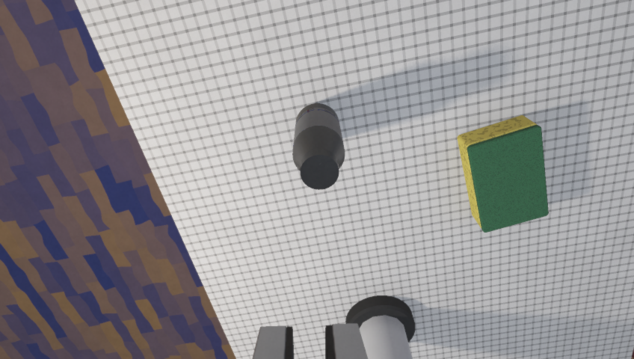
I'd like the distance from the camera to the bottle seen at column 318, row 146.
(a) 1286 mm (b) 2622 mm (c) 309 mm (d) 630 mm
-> c
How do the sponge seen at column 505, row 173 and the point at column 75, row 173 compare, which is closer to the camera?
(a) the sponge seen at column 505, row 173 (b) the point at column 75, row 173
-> a
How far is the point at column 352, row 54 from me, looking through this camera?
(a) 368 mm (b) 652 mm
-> a
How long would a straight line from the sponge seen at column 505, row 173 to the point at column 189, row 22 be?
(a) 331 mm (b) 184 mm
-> a
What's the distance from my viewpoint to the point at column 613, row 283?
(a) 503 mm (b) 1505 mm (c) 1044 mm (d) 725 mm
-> a
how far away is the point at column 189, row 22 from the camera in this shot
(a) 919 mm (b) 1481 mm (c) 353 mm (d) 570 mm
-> c
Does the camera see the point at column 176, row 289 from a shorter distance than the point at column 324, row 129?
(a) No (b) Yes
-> a
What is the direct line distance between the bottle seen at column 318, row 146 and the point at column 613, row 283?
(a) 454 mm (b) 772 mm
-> a
